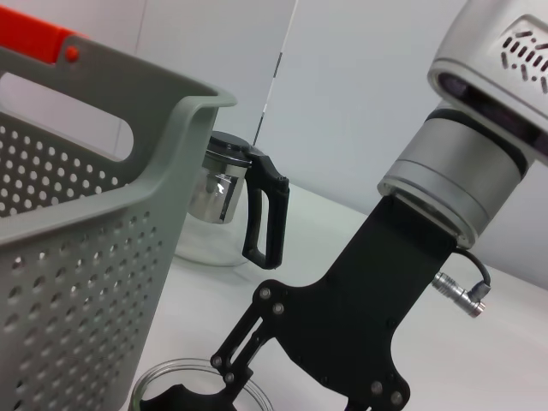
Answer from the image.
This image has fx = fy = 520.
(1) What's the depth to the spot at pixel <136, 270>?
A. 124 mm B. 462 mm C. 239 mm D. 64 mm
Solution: C
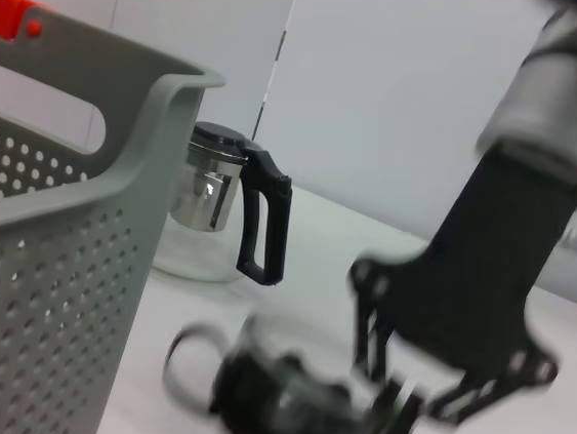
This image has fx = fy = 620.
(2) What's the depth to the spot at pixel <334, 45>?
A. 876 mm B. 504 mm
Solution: A
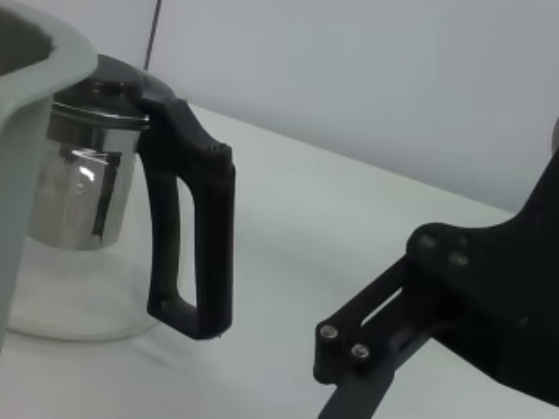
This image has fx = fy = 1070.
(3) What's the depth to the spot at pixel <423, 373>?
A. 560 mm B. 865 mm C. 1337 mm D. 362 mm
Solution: A
